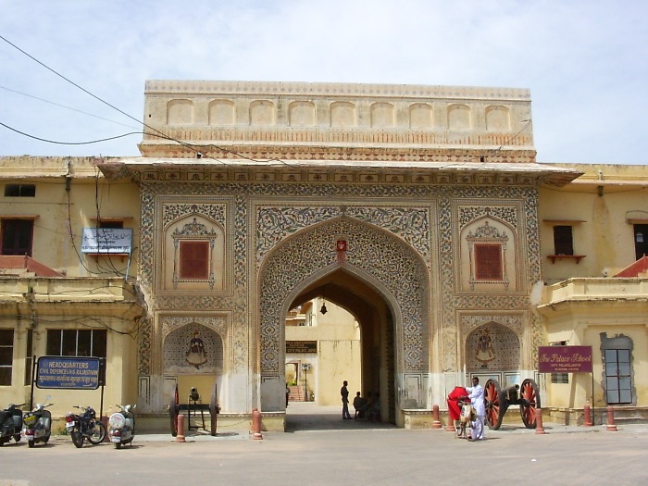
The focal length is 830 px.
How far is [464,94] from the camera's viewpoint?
21.4 metres

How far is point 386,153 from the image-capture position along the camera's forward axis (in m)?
20.5

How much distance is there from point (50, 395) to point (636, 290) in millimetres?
13283

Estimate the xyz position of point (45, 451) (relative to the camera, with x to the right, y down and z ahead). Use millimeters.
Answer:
(-4783, 3581, 14203)

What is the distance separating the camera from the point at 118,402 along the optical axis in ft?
57.1

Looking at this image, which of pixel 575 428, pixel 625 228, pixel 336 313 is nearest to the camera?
pixel 575 428

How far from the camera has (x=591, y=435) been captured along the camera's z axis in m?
16.3

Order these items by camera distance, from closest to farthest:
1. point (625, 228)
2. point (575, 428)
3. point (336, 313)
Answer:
point (575, 428), point (625, 228), point (336, 313)

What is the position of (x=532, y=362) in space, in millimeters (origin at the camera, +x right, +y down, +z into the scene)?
(5042, 2884, 19953)

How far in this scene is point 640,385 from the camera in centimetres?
1889

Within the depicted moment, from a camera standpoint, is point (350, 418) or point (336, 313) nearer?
point (350, 418)

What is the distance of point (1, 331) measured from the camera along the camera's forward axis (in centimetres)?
1770

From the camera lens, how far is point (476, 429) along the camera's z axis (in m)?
15.7

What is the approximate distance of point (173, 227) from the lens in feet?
64.7

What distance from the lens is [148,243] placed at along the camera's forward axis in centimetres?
1958

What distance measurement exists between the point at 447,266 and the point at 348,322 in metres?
14.2

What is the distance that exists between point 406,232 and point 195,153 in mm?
5499

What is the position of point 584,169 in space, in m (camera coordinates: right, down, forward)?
(6.86, -1.92, 21.73)

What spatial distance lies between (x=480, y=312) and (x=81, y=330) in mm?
9313

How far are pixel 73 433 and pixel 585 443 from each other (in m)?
9.13

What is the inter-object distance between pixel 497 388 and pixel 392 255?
4.27 m

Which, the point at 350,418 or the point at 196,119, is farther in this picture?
the point at 350,418

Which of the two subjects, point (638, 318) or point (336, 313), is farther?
point (336, 313)
